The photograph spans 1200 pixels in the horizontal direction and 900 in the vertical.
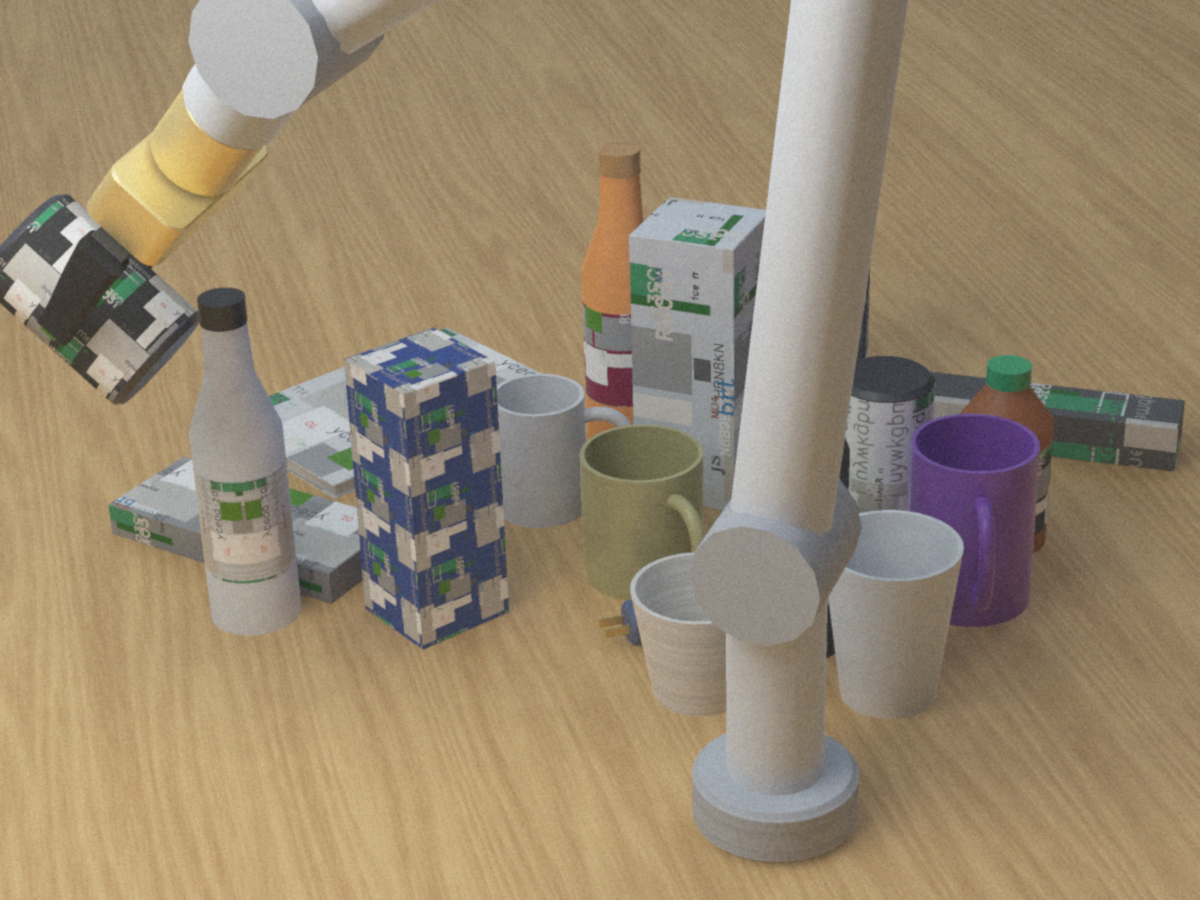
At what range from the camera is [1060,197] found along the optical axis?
2.212 metres

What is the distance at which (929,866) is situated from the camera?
4.440 ft

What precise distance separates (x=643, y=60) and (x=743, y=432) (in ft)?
4.517

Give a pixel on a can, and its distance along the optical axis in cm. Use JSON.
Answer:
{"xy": [119, 319], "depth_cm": 138.2}

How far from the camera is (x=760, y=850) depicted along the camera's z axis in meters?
1.353

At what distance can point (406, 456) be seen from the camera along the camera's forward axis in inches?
59.05

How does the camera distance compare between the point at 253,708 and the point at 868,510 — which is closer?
the point at 253,708

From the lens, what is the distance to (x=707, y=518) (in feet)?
5.603

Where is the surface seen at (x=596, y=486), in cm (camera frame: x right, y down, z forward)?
(-0.2, 2.4, 158.5)

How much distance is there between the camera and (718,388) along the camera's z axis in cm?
167.2

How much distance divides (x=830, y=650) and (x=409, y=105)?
3.639 ft

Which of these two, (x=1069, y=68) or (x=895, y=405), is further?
(x=1069, y=68)

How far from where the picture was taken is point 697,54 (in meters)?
2.596

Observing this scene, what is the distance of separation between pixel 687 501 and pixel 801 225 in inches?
16.07

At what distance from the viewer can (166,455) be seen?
1816 mm

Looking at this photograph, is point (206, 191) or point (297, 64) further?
point (206, 191)

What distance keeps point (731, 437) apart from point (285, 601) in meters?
0.333

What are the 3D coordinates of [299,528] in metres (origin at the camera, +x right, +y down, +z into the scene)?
(-0.207, 0.054, 1.662)

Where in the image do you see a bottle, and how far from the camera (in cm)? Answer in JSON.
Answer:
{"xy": [241, 479], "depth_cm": 153.4}
